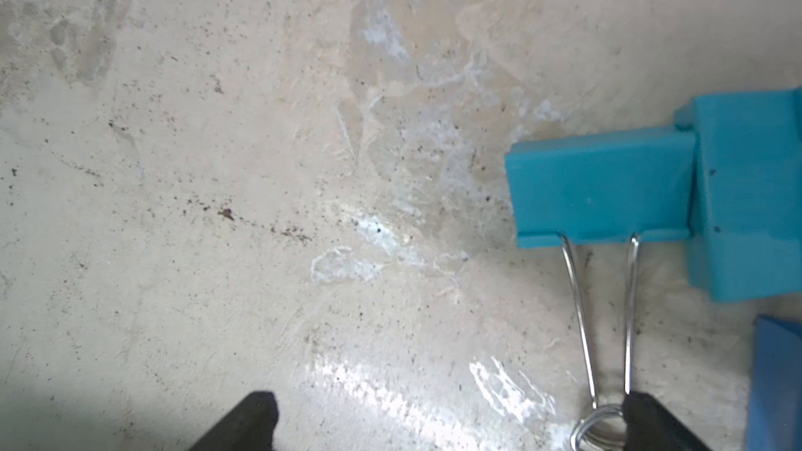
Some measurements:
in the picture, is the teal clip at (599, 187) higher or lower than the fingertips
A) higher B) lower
A
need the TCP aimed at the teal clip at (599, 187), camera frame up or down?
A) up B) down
A
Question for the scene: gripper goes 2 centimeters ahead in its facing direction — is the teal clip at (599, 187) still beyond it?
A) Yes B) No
A
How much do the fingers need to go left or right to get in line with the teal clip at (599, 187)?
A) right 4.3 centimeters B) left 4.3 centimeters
A
